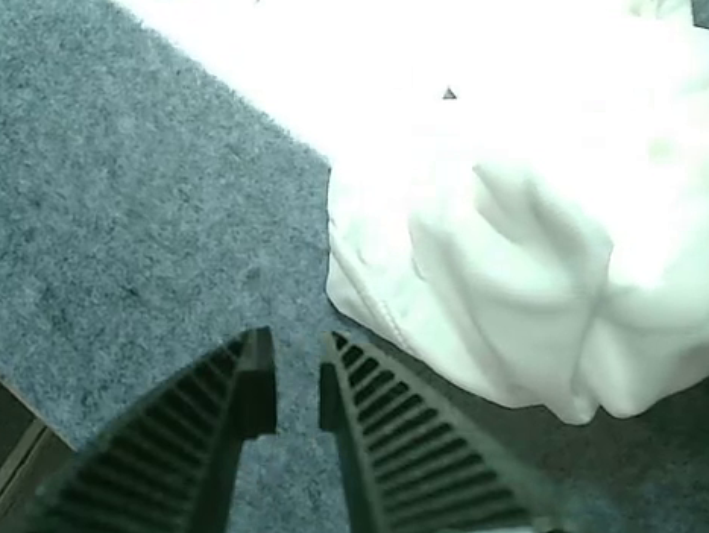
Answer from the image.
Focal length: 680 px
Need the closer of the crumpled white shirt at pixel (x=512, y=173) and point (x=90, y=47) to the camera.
crumpled white shirt at pixel (x=512, y=173)

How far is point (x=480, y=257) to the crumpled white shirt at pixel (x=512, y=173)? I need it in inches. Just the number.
1.3

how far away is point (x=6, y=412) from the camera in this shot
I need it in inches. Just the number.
43.3

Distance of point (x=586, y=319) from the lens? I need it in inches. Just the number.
8.6

